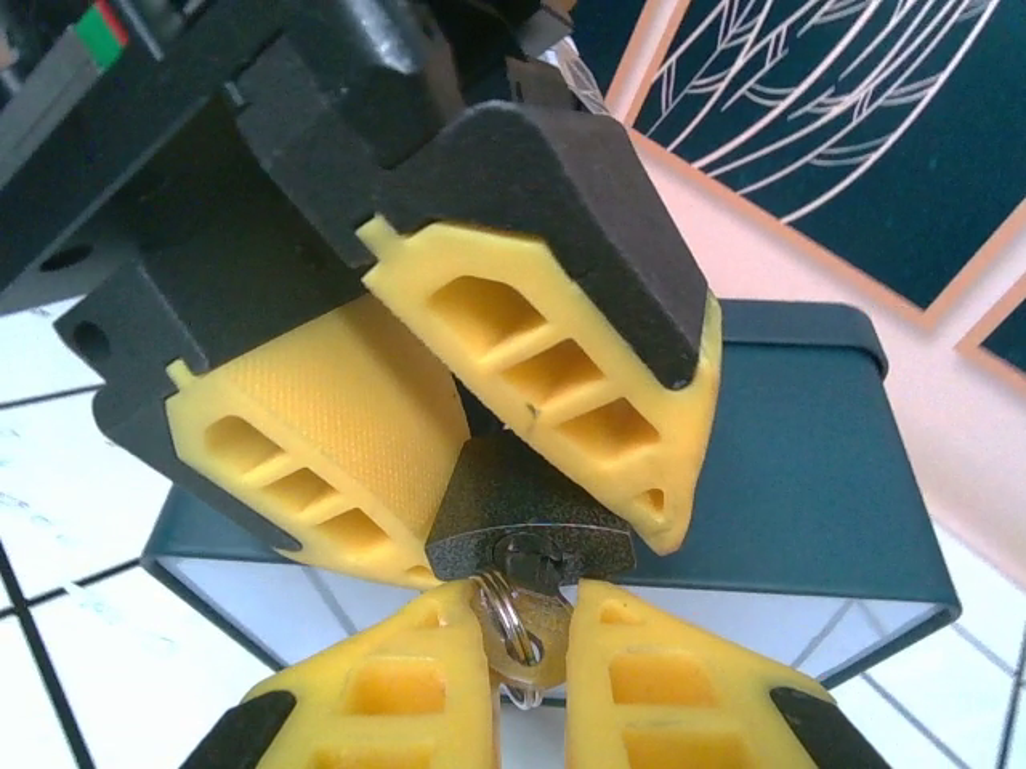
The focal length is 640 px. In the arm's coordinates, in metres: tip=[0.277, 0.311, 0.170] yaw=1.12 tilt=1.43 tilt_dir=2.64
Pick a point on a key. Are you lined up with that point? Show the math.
Key: at (517, 625)
Where the gripper would land if lowered vertically: (526, 624)
Offset right in the picture ≈ -0.002 m
Offset up in the picture ≈ -0.003 m
Picture right, in the arm's axes = (cos(yaw), sin(yaw)) = (cos(1.12), sin(1.12)) = (0.436, 0.900)
Picture up, in the arm's axes = (-sin(yaw), cos(yaw)) = (-0.900, 0.436)
Move = offset right · picture right + offset up · picture up = -0.002 · (0.436, 0.900) + (-0.003) · (-0.900, 0.436) = (0.002, -0.003) m
Target = tip + move = (0.277, 0.311) + (0.002, -0.003) = (0.279, 0.308) m
Length of the move = √(0.002² + (-0.003)²) = 0.004 m
Lined up (within 0.02 m)? 0.004 < 0.02, so yes
